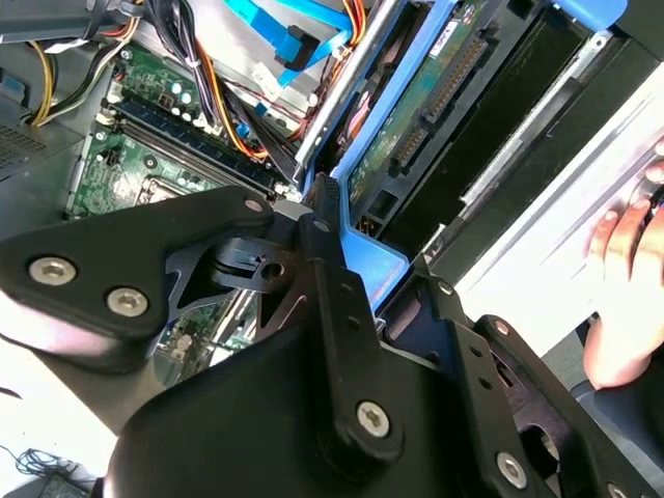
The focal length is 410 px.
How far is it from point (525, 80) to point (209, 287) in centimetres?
11.7

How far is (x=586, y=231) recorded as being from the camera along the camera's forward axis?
0.394 metres

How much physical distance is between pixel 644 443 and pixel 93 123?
705mm

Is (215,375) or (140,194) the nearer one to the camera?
(215,375)

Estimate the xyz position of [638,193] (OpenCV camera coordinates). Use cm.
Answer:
(28.2, -4.8, 37.2)

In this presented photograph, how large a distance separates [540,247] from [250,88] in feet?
1.012

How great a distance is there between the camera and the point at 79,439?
6.4 cm

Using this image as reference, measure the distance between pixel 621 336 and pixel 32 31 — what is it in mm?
555

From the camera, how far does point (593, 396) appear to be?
61.8 centimetres

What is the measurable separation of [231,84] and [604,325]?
1.484 ft

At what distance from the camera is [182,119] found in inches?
12.80

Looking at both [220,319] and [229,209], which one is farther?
[220,319]

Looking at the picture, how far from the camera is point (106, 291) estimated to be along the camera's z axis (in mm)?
68

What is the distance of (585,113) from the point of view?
0.560 feet

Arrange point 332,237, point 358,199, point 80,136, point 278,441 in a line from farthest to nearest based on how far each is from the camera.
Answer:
point 80,136, point 358,199, point 332,237, point 278,441

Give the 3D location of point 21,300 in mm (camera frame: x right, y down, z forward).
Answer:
(-46, 8, 60)

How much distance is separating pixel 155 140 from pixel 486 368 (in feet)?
1.050

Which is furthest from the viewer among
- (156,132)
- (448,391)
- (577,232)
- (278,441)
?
(577,232)

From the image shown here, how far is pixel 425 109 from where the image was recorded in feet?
0.448

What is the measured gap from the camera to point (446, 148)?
5.55 inches

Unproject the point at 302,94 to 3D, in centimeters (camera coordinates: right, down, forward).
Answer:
(-2.1, -11.3, 30.8)

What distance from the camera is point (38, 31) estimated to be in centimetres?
20.7

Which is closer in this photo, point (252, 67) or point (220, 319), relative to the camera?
point (252, 67)
